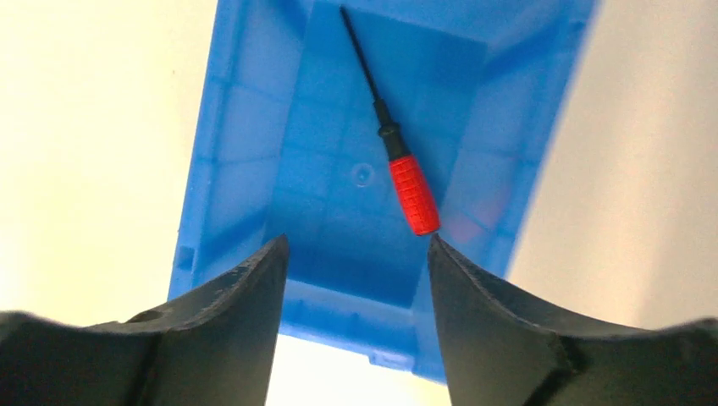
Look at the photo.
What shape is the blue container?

The blue container is rectangular with raised sides.

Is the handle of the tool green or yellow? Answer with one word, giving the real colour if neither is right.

Red

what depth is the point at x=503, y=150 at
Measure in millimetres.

Looking through the camera, the point at x=503, y=150 is about 187 millimeters away.

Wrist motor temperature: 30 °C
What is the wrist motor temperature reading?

30 °C

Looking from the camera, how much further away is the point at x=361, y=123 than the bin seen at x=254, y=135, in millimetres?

The range offset of the point at x=361, y=123 beyond the bin seen at x=254, y=135 is 53 millimeters.

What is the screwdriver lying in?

The screwdriver is lying in the blue bin.

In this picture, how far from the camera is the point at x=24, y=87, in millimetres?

The point at x=24, y=87 is at a depth of 268 millimeters.

